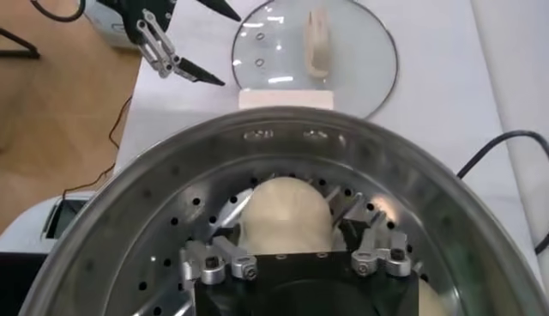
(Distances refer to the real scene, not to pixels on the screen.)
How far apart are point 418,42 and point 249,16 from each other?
0.30 meters

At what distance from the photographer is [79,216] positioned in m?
0.18

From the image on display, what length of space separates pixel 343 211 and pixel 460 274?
3.86 inches

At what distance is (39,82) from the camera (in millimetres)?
1353

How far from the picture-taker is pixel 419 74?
465mm

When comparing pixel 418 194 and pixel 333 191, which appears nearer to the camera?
pixel 418 194

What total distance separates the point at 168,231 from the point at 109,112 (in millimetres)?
1295

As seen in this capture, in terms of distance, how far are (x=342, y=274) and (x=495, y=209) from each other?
374mm

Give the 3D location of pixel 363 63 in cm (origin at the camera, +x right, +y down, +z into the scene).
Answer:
(14.2, -16.5, 46.3)

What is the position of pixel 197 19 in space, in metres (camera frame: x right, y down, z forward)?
(-0.144, -0.261, 0.510)

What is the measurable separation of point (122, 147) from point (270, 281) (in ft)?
1.25

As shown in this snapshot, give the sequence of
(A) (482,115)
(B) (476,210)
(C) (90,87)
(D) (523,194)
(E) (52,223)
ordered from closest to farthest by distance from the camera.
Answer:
(B) (476,210), (D) (523,194), (A) (482,115), (E) (52,223), (C) (90,87)

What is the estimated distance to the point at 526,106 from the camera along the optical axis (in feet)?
1.33

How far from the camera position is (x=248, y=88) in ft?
1.47

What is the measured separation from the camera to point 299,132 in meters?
0.23

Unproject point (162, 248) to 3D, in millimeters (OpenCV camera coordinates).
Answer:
(-98, 73, 240)

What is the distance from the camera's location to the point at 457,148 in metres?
0.42

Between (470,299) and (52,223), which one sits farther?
(52,223)

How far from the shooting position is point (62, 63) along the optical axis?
139.5 centimetres

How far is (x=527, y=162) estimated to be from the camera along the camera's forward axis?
0.40 metres

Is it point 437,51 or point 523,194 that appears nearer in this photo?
point 523,194

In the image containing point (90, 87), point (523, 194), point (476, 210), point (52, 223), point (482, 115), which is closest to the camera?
point (476, 210)

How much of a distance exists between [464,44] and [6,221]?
160.8 cm
